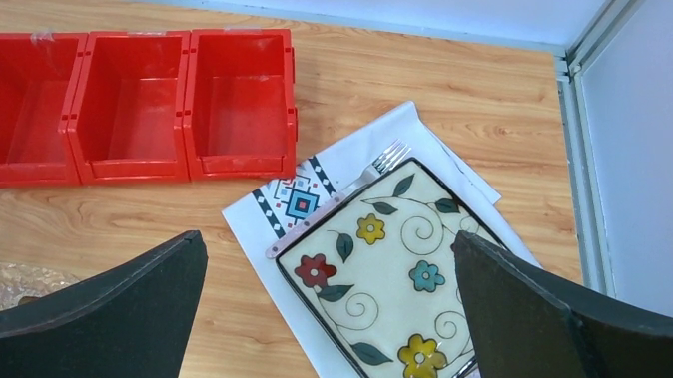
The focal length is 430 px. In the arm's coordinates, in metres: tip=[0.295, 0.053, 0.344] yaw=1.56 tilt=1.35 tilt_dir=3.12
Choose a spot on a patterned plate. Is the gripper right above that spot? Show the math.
Patterned plate: at (368, 272)
Where the gripper would land: (311, 352)
Gap right in the picture ≈ 0.060 m
Gap up in the picture ≈ 0.081 m
Picture right, in the arm's axes = (cos(yaw), sin(yaw)) = (cos(1.56), sin(1.56)) = (0.011, 1.000)
Picture up, in the arm's axes = (-sin(yaw), cos(yaw)) = (-1.000, 0.011)
Move = gap right × picture right + gap up × picture up = 0.060 × (0.011, 1.000) + 0.081 × (-1.000, 0.011) = (-0.080, 0.061) m
Goal = tip + move = (0.295, 0.053) + (-0.080, 0.061) = (0.215, 0.114) m
Distance to move = √((-0.080)² + 0.061²) = 0.101 m
Lined up (within 0.02 m)? 0.101 ≥ 0.02, so no
